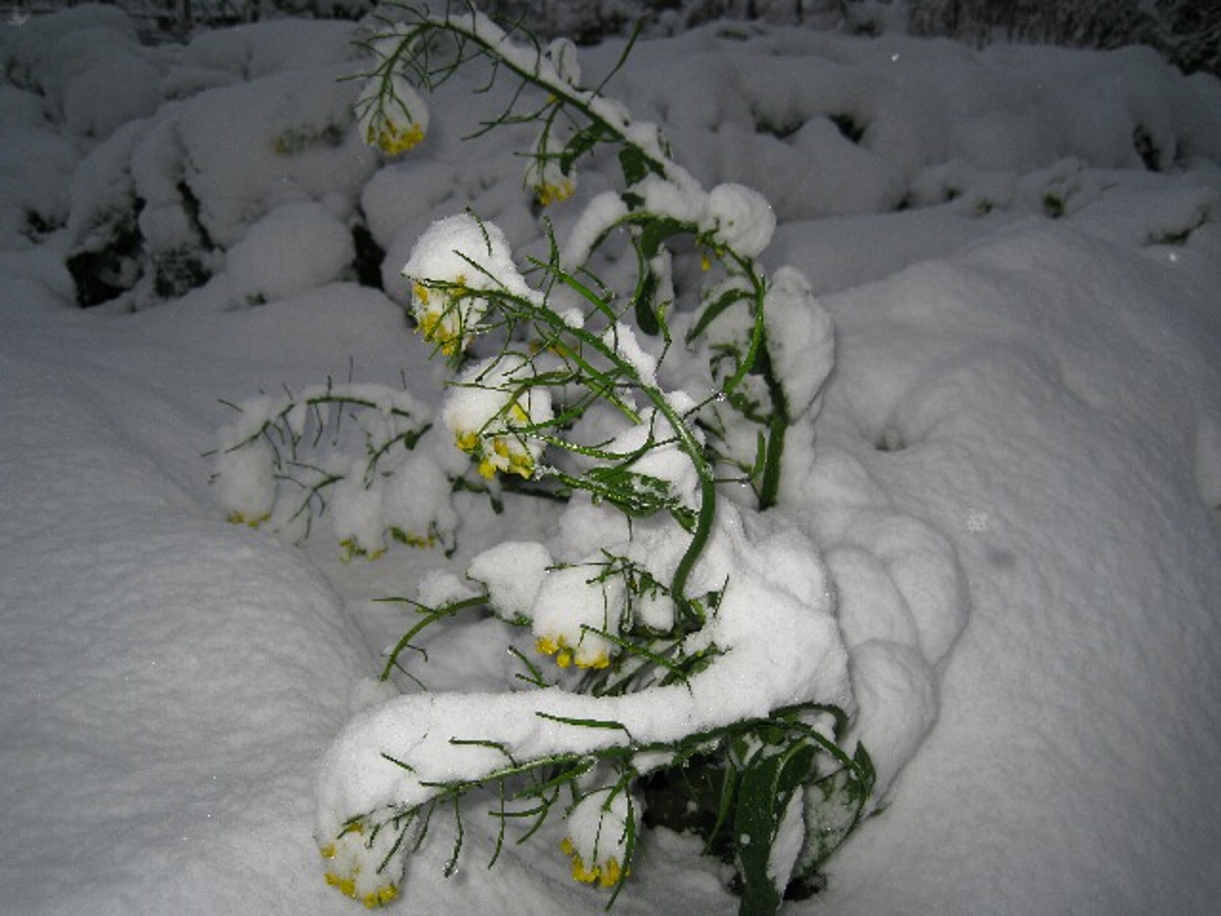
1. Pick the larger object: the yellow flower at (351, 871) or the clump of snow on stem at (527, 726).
the clump of snow on stem
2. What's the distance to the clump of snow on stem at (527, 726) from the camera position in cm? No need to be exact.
50 centimeters
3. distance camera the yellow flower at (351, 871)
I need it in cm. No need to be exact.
50 centimeters
